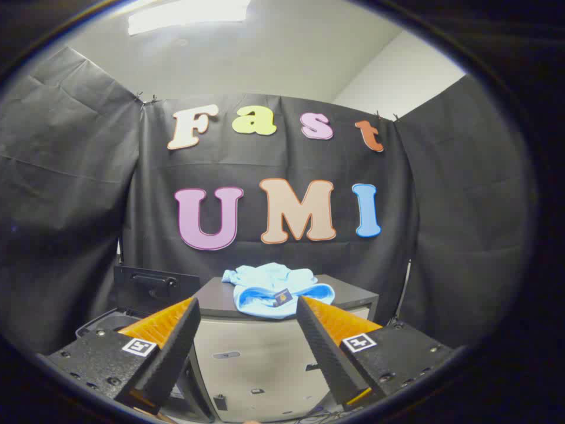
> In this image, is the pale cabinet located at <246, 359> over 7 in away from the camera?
Yes.
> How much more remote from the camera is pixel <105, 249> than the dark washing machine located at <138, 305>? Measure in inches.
3.0 in.
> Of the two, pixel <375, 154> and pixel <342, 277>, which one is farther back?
Pixel <375, 154>.
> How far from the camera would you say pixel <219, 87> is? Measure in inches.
58.2 in.
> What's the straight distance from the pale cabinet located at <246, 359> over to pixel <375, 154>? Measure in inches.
45.6 in.
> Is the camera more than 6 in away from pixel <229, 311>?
Yes.
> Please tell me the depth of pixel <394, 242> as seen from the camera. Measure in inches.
34.5 in.
